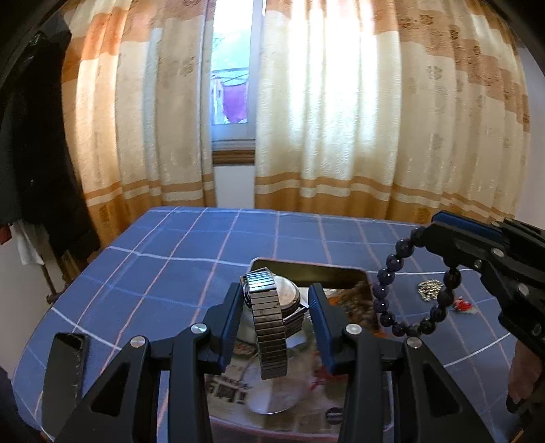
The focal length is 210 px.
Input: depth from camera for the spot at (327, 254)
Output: 34.6cm
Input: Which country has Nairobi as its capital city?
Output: Kenya
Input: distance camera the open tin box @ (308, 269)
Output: 25.8cm
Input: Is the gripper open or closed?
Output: The gripper is partly open, with a gap between its two fingers.
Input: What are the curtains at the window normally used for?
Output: Blocking light and providing privacy
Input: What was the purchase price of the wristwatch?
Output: Cannot be determined from the photo
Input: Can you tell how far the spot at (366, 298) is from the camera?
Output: 20.9cm
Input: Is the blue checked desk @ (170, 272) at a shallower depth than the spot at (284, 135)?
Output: yes
